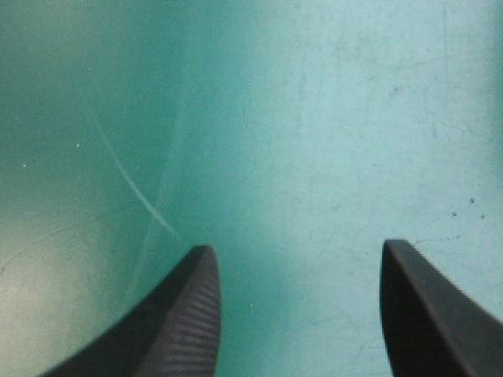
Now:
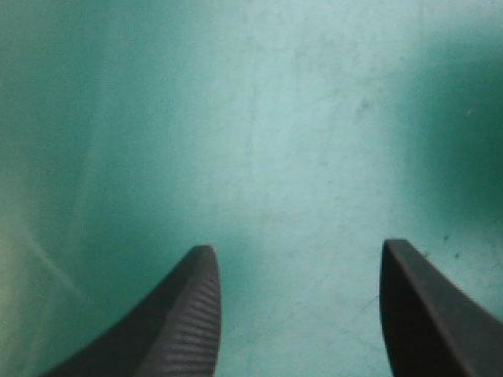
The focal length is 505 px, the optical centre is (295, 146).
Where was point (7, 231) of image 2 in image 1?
[115, 184]
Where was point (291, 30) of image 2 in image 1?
[332, 29]
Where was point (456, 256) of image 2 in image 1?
[478, 215]
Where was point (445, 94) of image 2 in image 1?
[466, 79]
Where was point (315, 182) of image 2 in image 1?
[353, 151]
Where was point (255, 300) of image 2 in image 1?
[305, 245]
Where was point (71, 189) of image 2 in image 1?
[161, 153]
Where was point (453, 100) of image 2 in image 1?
[473, 84]
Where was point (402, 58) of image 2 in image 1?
[427, 50]
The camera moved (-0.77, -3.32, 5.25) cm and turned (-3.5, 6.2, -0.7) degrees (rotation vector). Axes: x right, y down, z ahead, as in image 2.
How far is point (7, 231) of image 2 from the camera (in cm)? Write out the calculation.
Same point in image 1: (115, 184)
Lens distortion: small
With the camera's turn undone = (115, 184) rotated by (3.5, -6.2, 0.7) degrees = (51, 151)
Shift in y = 151 - 231 = -80 px
Pixels from centre = 151 - 146 = 5 px
Depth = (focal length × move down - pixels from centre × move ahead) / shift = (505 × (-3.32) - 5 × 5.25) / (-80) = (-1676.6 - 26.25) / (-80) = -1702.85 / (-80) = 21.3 cm
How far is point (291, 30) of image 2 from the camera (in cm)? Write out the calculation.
Same point in image 1: (332, 29)
Lens distortion: small
With the camera's turn undone = (332, 29) rotated by (3.5, -6.2, 0.7) degrees = (279, -4)
Shift in y = -4 - 30 = -34 px
Pixels from centre = -4 - 146 = -150 px
Depth = (focal length × move down - pixels from centre × move ahead) / shift = (505 × (-3.32) - (-150) × 5.25) / (-34) = (-1676.6 - (-787.5)) / (-34) = -889.1 / (-34) = 26.2 cm
